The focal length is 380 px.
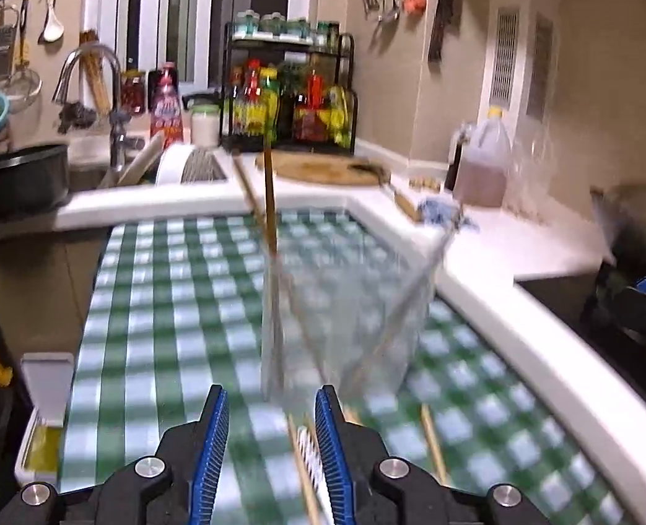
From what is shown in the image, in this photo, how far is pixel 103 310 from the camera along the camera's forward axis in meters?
0.430

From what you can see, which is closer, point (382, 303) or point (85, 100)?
point (382, 303)

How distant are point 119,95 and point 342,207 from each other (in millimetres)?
726

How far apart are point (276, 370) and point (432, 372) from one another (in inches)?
7.54

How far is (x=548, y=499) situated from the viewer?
0.853 feet

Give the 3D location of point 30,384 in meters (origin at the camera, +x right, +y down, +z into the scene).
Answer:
(-0.698, 0.282, 0.680)

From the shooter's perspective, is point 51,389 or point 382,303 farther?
point 51,389

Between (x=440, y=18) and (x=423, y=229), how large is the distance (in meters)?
0.585

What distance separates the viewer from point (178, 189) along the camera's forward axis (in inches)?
29.21

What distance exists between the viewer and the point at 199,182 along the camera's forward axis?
0.793 meters

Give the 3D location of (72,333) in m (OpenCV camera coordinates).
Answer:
(-0.561, 0.151, 0.714)

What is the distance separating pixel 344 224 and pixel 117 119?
716mm

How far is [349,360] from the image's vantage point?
0.334m

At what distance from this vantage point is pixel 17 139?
35.83 inches

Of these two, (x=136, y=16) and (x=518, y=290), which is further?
(x=136, y=16)

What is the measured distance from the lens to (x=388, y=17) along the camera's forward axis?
0.923 m

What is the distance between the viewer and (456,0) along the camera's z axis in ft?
2.592
